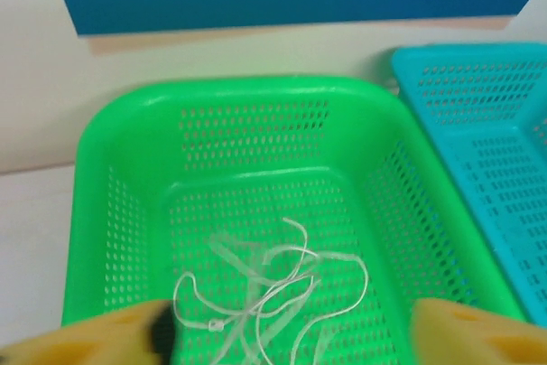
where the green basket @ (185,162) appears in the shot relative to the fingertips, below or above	above
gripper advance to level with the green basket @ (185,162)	228 millimetres
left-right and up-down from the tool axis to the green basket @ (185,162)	left by 97 millimetres, down by 49 millimetres
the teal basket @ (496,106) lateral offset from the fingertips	right by 247 millimetres
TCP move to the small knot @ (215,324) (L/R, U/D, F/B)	left by 59 millimetres, down by 143 millimetres, forward by 129 millimetres
